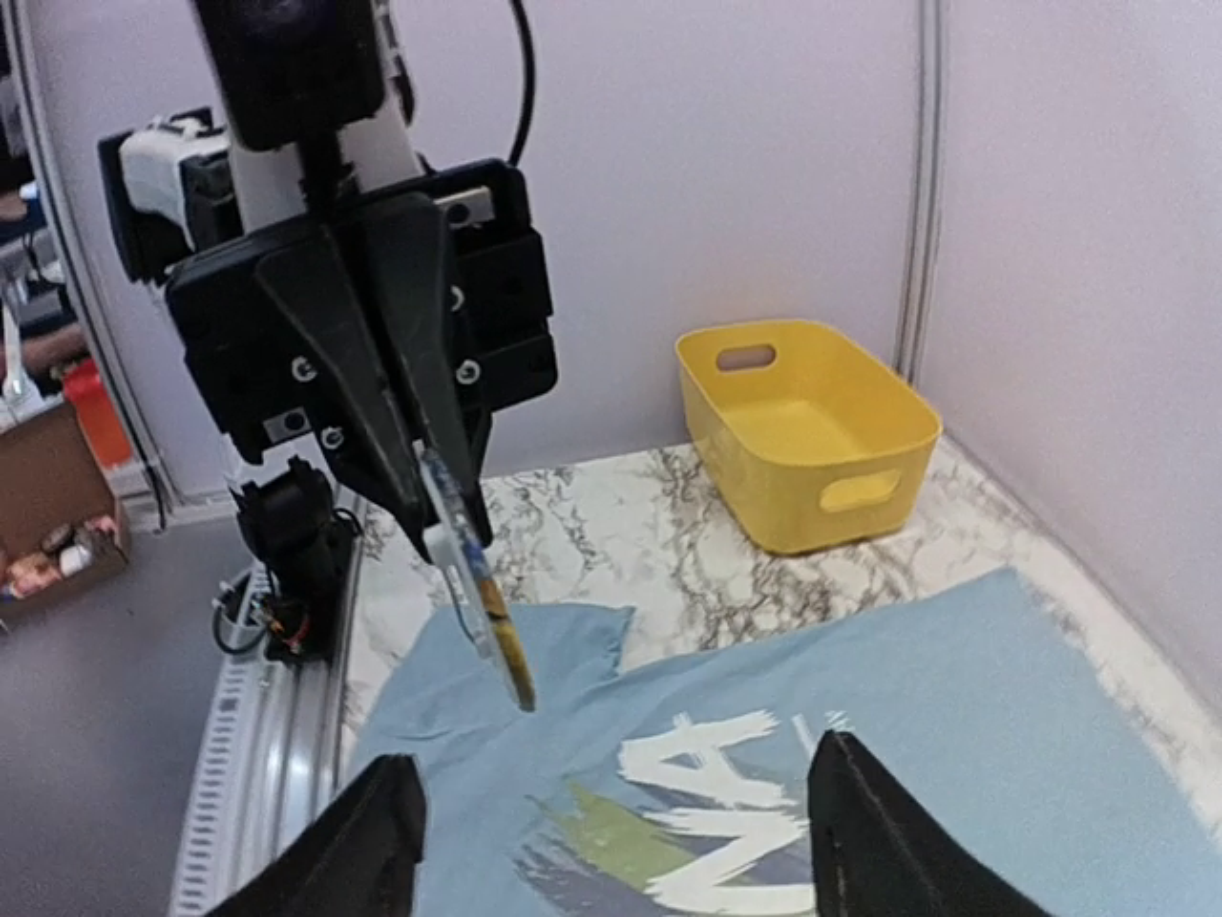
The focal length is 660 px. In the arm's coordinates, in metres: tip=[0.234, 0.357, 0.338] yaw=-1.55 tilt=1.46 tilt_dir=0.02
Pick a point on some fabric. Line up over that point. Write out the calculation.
Fabric: pixel (646, 793)
Where the gripper would land: below the picture
Error right in the picture ≈ 0.020 m
Error up in the picture ≈ 0.172 m
Picture right, in the arm's axes = (cos(yaw), sin(yaw)) = (cos(-1.55), sin(-1.55)) = (0.021, -1.000)
Picture up, in the arm's axes = (-sin(yaw), cos(yaw)) = (1.000, 0.021)
Move = error right × picture right + error up × picture up = 0.020 × (0.021, -1.000) + 0.172 × (1.000, 0.021) = (0.172, -0.016) m
Target = tip + move = (0.234, 0.357) + (0.172, -0.016) = (0.406, 0.341) m
Length of the move = √(0.172² + (-0.016)²) = 0.173 m
Already lined up (within 0.02 m)? 0.173 ≥ 0.02, so no
